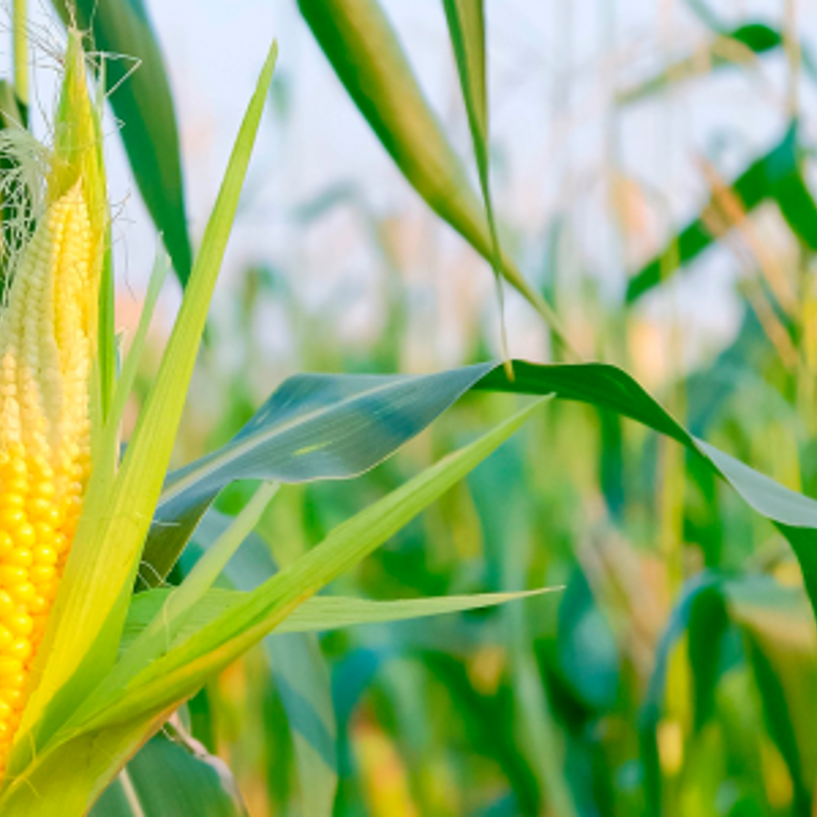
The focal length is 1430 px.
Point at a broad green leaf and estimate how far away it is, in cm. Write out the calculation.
Pixel: (134, 486)
Opposite edges: (14, 769), (270, 50)
Size in the image = √((270 - 14)² + (769 - 50)²) = 763 px
Actual size ≈ 20.9 cm
Depth = focal length · actual size / size in the image = 1430 · 20.9 / 763 = 39.2 cm
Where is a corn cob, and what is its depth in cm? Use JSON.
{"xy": [14, 483], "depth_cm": 40.2}
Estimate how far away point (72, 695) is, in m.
0.391
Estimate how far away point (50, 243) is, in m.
0.404
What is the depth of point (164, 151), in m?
0.520
